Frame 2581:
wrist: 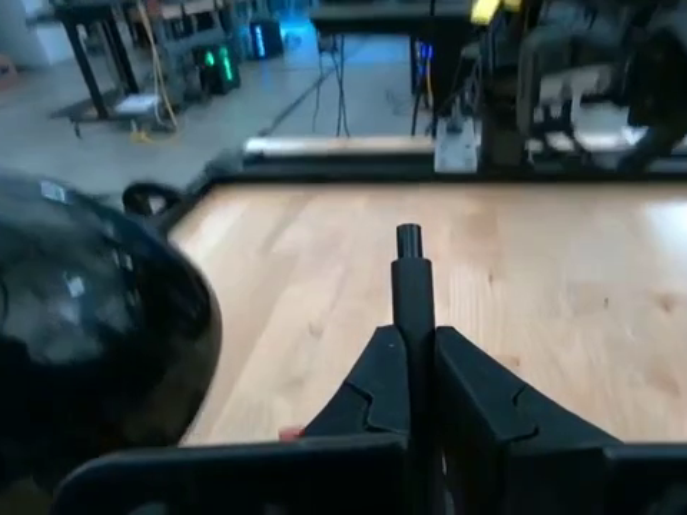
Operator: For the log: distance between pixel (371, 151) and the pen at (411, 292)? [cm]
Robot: 53.5 cm
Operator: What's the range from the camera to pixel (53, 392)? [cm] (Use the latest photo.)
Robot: 12.6 cm
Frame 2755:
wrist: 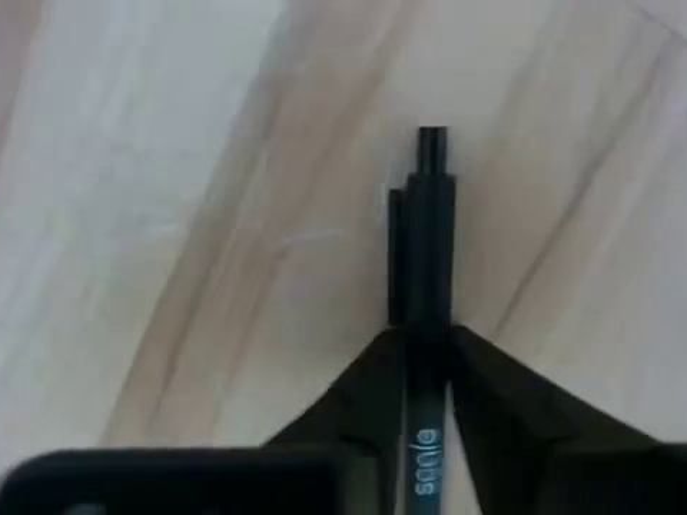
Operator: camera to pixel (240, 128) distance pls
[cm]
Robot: 7.3 cm
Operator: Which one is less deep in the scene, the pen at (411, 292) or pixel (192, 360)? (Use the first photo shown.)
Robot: the pen at (411, 292)
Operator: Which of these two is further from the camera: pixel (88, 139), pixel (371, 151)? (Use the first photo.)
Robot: pixel (88, 139)
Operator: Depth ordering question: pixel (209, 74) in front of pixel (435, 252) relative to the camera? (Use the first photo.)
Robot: nope
